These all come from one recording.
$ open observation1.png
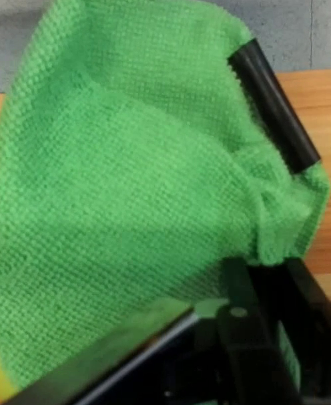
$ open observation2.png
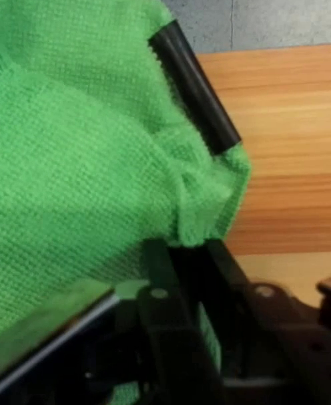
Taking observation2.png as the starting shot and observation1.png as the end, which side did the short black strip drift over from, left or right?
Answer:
Left
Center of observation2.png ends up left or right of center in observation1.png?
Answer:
Right
